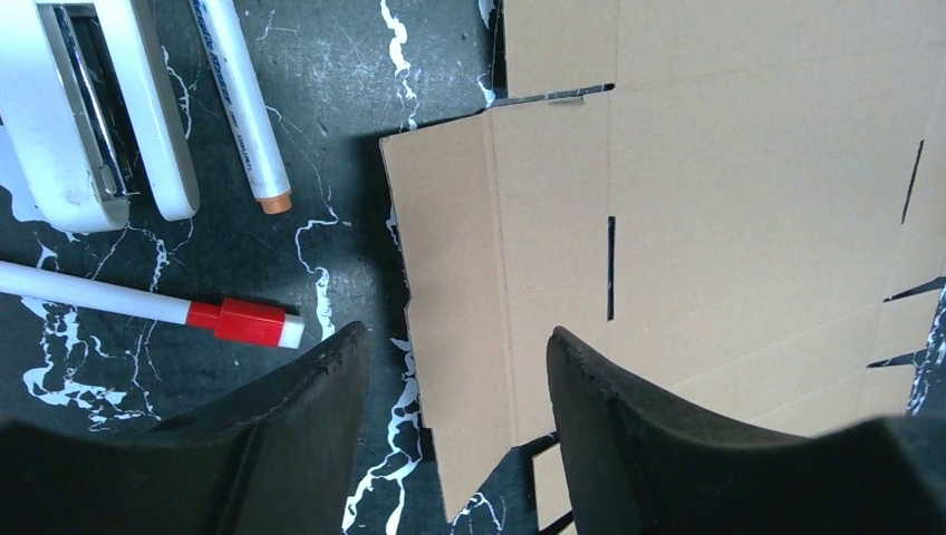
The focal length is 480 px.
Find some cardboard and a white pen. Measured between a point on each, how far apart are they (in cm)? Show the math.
Cardboard: at (740, 153), depth ≈ 26.3 cm
White pen: at (248, 139), depth ≈ 16.4 cm
Offset across the image ≈ 22.6 cm
Depth offset = 26.3 − 16.4 = 9.9 cm
Straight-line distance = √(offset across the image² + depth offset²) = √(22.6² + 9.9²) = 24.7 cm
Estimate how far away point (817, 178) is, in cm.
29.4
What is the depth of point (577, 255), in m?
0.242
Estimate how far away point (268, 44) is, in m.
0.166
